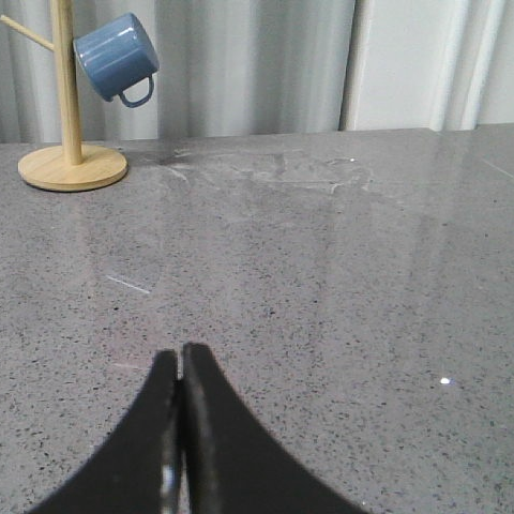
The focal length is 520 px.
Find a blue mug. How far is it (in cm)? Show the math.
Position in the image: (118, 58)
Edges: (91, 81), (153, 49)
Size in the image = √((153 - 91)² + (81 - 49)²) = 70 px
Actual size ≈ 7.6 cm
Depth = focal length × actual size / size in the image = 520 × 7.6 / 70 = 56.5 cm
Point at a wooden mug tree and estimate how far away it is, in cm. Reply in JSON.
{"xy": [72, 166], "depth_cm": 60.6}
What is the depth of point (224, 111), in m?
0.771
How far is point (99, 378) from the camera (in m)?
0.313
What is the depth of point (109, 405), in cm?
29.4
